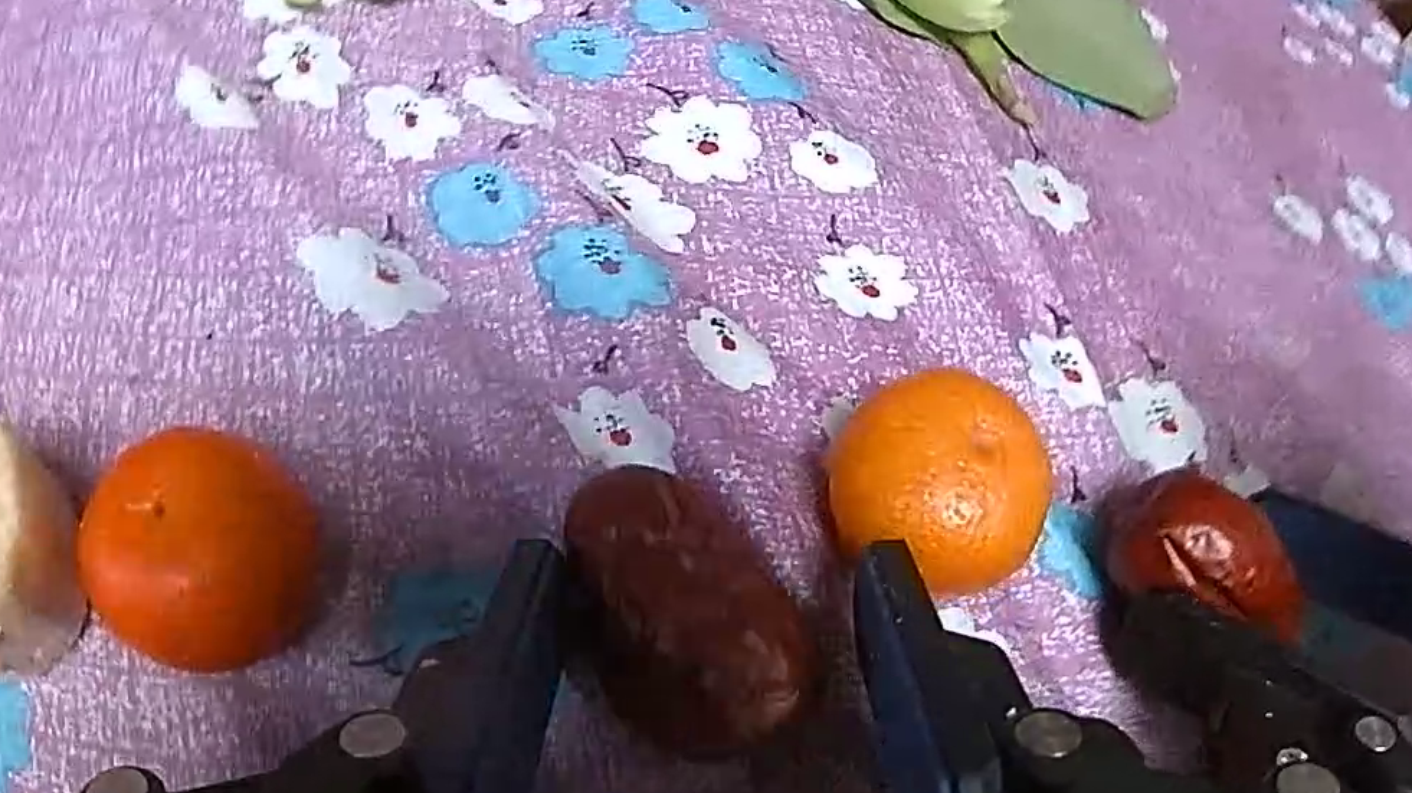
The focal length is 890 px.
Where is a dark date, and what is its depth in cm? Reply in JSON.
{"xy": [691, 610], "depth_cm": 11.0}
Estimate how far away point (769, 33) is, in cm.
21.6
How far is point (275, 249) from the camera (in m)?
0.145
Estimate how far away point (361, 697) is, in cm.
11.0
